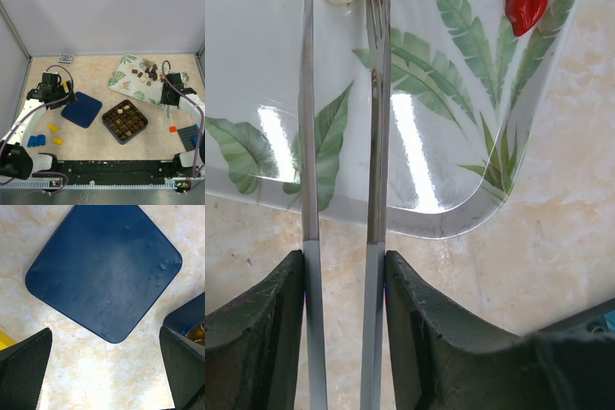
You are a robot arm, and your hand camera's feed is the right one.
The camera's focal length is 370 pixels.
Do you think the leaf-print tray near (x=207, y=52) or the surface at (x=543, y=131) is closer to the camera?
The leaf-print tray near (x=207, y=52).

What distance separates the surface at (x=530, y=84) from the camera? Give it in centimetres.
21.4 cm.

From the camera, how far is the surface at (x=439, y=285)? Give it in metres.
0.248 m.

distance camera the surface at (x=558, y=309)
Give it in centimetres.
26.7 cm.

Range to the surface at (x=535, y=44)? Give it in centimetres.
21.3 cm.

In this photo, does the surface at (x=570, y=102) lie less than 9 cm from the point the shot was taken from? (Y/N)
N.

